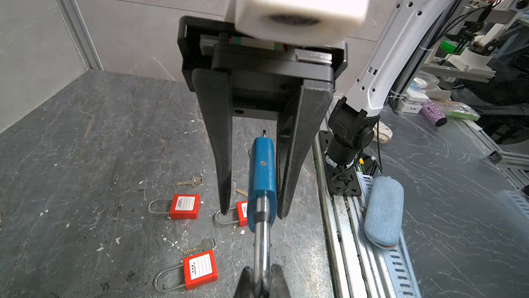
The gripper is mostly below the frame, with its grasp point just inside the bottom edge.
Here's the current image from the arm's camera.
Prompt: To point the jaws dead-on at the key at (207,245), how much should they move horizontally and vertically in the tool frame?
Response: It's 0.088 m to the left and 0.185 m down.

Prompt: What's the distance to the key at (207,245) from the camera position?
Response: Roughly 0.350 m.

